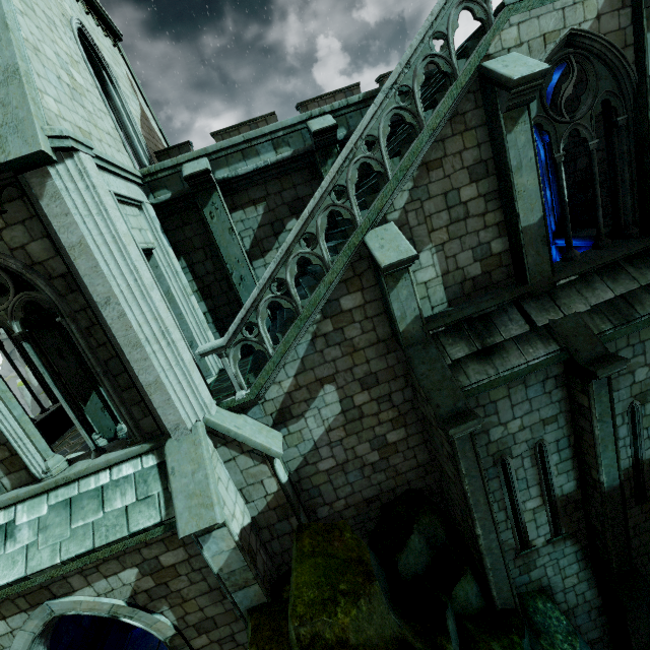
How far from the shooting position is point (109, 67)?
9.70 metres

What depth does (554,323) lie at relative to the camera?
6992 millimetres

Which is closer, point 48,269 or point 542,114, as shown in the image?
point 48,269

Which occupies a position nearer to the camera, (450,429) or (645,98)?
(450,429)

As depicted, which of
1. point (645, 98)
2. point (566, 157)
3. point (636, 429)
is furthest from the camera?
point (566, 157)

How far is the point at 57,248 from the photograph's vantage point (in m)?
5.45

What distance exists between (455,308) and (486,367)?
4.76 ft

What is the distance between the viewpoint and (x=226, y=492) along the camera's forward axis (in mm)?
6555

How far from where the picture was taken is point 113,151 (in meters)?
7.71

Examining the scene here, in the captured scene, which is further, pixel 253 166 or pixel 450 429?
pixel 253 166

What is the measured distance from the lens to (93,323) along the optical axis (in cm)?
593

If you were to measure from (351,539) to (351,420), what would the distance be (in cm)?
241

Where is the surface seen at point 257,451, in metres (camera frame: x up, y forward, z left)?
(-2.70, 6.95, 1.44)

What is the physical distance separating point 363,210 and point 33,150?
5.42 m

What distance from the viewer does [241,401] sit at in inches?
282

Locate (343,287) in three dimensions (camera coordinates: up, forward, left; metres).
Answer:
(0.81, 7.08, -0.41)

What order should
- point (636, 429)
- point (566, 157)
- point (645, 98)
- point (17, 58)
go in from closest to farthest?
1. point (17, 58)
2. point (645, 98)
3. point (636, 429)
4. point (566, 157)

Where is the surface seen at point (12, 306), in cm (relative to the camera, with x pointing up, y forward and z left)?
(33, 570, 548)

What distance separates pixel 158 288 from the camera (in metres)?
6.76

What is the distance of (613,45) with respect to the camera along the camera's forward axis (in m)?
6.46

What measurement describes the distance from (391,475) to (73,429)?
447 inches

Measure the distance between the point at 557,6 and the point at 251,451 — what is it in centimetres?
1061

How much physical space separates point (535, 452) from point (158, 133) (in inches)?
655
